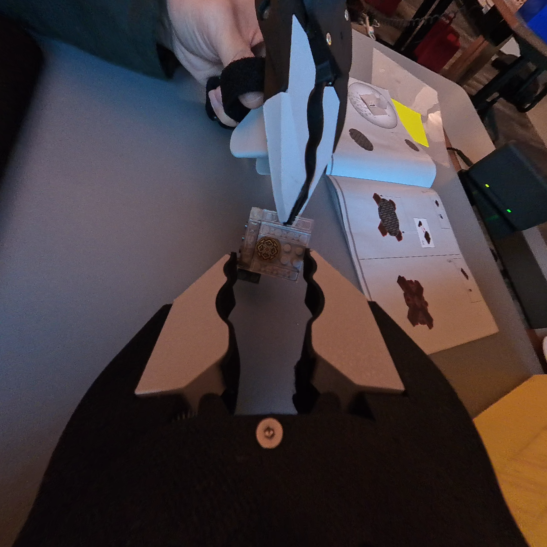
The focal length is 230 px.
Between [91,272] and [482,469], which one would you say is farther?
[91,272]

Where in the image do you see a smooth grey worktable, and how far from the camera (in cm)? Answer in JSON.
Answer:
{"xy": [103, 207], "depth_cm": 15.5}

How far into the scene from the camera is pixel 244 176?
8.17 inches

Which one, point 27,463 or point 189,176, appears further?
point 189,176

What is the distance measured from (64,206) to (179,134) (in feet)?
0.348

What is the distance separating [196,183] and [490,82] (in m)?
2.496

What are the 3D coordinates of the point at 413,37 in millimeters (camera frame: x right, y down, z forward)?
(1326, -2240, 2178)

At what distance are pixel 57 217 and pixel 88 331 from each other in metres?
0.075

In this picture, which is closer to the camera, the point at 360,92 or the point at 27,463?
the point at 27,463

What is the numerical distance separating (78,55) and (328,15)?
0.653 feet

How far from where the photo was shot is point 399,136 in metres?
0.327

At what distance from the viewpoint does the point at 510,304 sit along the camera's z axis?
29.1 cm

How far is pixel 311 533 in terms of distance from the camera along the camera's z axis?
3.8 cm

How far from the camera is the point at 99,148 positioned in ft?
0.548

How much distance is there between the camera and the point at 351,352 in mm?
73

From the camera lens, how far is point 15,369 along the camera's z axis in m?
0.114

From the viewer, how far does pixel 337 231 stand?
228 mm

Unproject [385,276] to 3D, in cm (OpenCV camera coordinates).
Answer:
(11.1, 0.3, 22.8)

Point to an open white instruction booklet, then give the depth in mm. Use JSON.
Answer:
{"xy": [414, 266], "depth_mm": 249}
